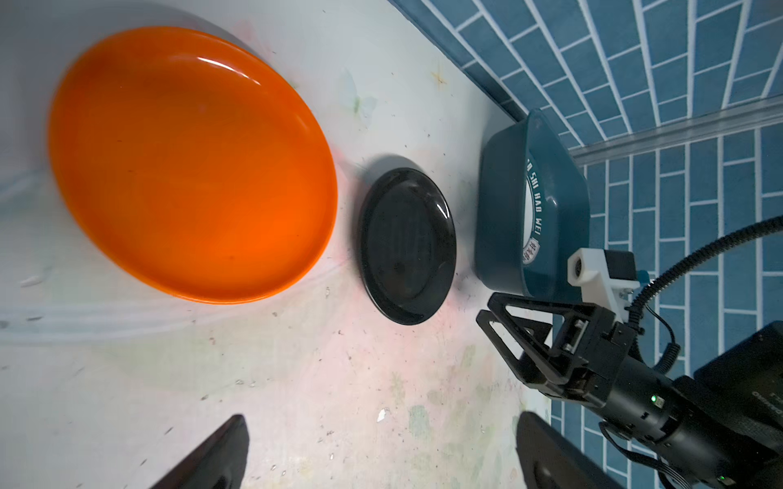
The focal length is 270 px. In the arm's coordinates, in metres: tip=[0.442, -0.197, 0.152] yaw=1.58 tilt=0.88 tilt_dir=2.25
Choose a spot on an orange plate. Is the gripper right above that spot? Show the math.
Orange plate: pixel (194, 167)
Where the gripper would land: (248, 343)
Gap right in the picture ≈ -0.035 m
Gap up in the picture ≈ 0.108 m
Picture right, in the arm's axes = (cos(yaw), sin(yaw)) = (cos(1.58), sin(1.58)) = (-0.009, 1.000)
Picture up, in the arm's axes = (-sin(yaw), cos(yaw)) = (-1.000, -0.009)
Move = gap right × picture right + gap up × picture up = -0.035 × (-0.009, 1.000) + 0.108 × (-1.000, -0.009) = (-0.108, -0.036) m
New position = tip + move = (0.442, -0.197) + (-0.108, -0.036) = (0.334, -0.233) m
Length of the move = √((-0.108)² + (-0.036)²) = 0.114 m
Lined up (within 0.02 m)? 0.114 ≥ 0.02, so no
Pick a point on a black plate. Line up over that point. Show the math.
Black plate: pixel (406, 223)
Where the gripper would land: (248, 343)
Gap right in the picture ≈ 0.153 m
Gap up in the picture ≈ 0.095 m
Picture right, in the arm's axes = (cos(yaw), sin(yaw)) = (cos(1.58), sin(1.58)) = (-0.009, 1.000)
Picture up, in the arm's axes = (-sin(yaw), cos(yaw)) = (-1.000, -0.009)
Move = gap right × picture right + gap up × picture up = 0.153 × (-0.009, 1.000) + 0.095 × (-1.000, -0.009) = (-0.096, 0.152) m
New position = tip + move = (0.442, -0.197) + (-0.096, 0.152) = (0.346, -0.045) m
Length of the move = √((-0.096)² + 0.152²) = 0.180 m
Lined up already (within 0.02 m)? 0.180 ≥ 0.02, so no
